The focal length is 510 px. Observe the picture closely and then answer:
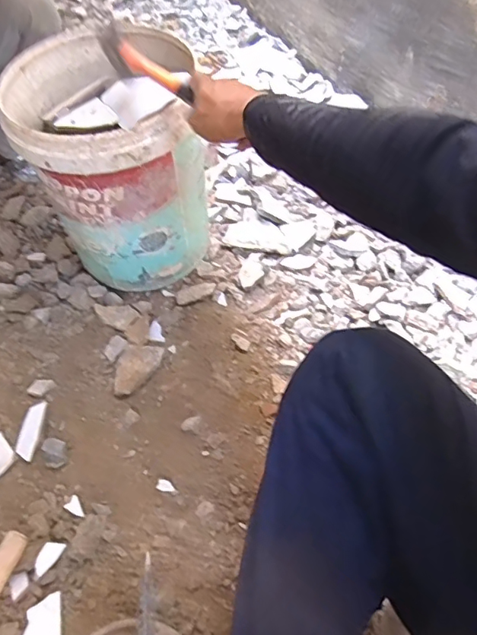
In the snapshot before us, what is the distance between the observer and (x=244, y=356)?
87.5cm

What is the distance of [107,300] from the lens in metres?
0.92

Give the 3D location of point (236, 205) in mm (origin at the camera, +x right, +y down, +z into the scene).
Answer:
(-5, -243, 1091)

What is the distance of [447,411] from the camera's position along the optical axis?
49.0cm

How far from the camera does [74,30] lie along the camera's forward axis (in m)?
1.65

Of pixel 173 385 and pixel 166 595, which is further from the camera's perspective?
pixel 173 385

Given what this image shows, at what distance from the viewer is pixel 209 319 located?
0.91 meters

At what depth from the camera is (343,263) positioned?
3.336 ft

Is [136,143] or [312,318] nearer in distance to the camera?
[136,143]

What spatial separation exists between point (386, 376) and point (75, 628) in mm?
489

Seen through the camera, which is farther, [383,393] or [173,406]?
[173,406]

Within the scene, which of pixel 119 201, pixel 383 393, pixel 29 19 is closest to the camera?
pixel 383 393

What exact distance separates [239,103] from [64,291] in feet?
1.84

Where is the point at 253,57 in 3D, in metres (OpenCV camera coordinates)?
(0.045, -0.773, 1.476)

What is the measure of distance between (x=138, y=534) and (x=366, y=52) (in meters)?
1.15

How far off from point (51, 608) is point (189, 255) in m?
0.58

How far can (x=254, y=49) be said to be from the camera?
1.50m

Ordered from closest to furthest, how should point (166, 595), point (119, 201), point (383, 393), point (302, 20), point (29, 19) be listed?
point (383, 393), point (166, 595), point (119, 201), point (29, 19), point (302, 20)

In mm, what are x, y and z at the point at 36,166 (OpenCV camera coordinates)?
(-287, -216, 706)

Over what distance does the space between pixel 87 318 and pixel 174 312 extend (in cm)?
15.7

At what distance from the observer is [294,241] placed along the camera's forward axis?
103.3 centimetres

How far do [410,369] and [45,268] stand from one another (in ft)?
2.42

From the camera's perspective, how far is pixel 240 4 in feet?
5.50
